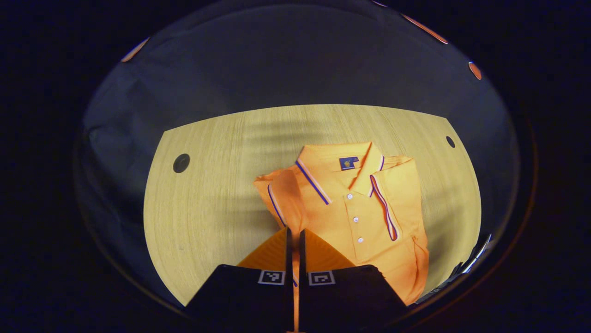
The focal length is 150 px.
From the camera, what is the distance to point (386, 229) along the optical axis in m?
0.23

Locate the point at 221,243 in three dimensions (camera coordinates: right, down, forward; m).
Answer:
(-0.143, 0.163, 0.227)

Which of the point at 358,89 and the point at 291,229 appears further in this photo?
the point at 358,89

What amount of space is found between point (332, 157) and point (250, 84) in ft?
0.91

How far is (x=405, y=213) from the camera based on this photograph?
231 millimetres

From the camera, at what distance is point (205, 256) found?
0.21 metres

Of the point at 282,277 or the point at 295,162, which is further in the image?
the point at 295,162

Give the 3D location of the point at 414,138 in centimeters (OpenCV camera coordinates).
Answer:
(35.5, -10.3, 32.4)

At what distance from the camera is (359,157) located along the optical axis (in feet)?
0.97

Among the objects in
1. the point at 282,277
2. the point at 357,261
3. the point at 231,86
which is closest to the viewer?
the point at 282,277

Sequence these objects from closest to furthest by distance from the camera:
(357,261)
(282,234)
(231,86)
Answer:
(282,234), (357,261), (231,86)

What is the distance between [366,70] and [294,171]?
1.062ft

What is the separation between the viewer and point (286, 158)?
305 millimetres

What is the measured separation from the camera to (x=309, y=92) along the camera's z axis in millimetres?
329

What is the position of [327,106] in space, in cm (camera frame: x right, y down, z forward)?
(8.9, -19.9, 37.1)

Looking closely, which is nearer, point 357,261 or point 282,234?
point 282,234

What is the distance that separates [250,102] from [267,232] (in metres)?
0.36

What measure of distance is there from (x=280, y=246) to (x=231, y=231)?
177 millimetres

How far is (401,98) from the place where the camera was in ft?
1.06

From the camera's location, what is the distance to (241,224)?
0.804ft

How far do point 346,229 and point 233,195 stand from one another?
0.23 m

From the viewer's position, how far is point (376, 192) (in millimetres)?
256

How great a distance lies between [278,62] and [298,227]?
34.7cm
